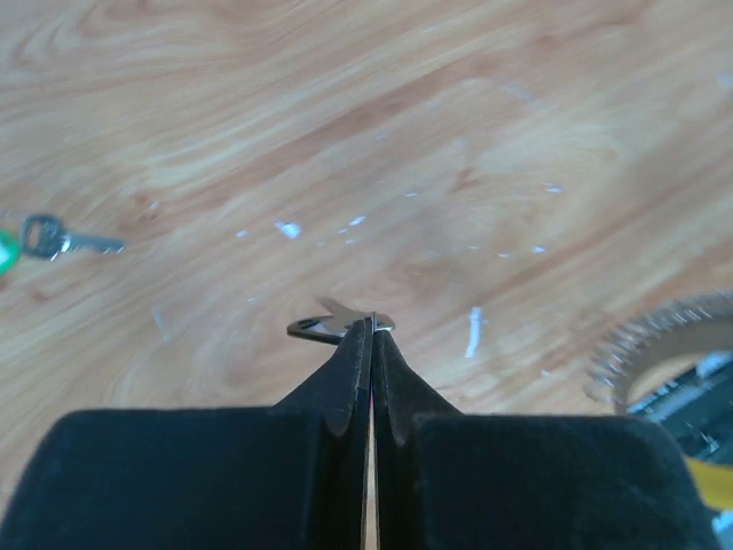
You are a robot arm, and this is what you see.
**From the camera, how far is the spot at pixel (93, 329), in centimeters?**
Approx. 25.6cm.

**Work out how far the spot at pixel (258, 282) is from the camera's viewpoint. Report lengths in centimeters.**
Approx. 27.1cm.

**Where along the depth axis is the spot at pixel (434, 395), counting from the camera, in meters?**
Approx. 0.088m.

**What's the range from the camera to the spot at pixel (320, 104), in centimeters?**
Approx. 27.1cm.

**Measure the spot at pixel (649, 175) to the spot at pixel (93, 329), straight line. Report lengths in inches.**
Approx. 14.9in.

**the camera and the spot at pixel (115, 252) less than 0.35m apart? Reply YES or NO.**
YES.

